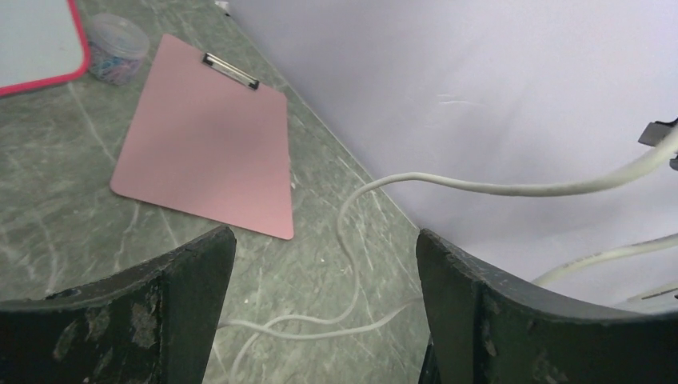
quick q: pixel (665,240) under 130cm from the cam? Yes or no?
Yes
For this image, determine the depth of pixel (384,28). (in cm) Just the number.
61.9
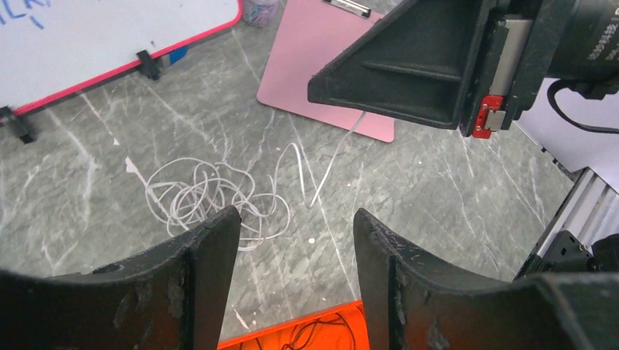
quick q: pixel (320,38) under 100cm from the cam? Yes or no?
Yes
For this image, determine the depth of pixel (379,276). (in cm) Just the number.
9.5
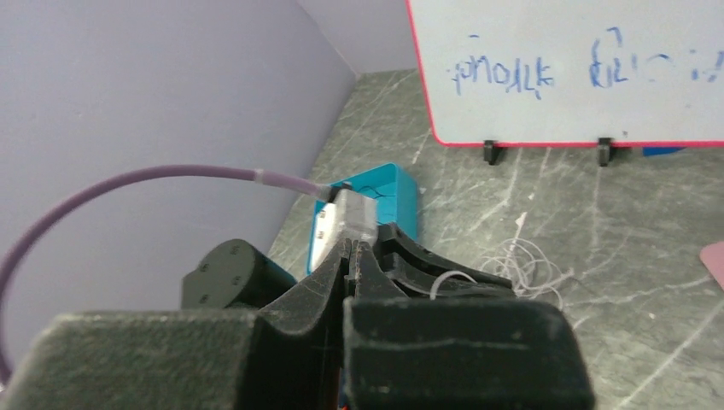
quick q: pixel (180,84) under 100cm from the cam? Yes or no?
Yes
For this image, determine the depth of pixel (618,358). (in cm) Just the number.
37.9
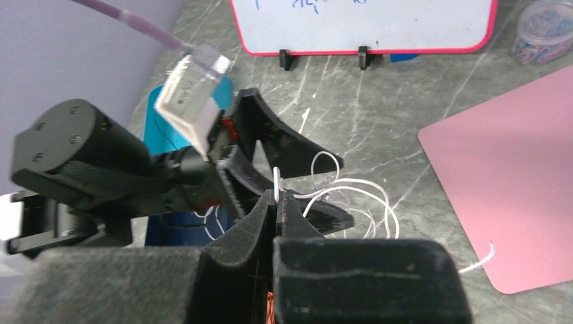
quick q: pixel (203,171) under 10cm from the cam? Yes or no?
No
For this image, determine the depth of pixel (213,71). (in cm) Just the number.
19.0
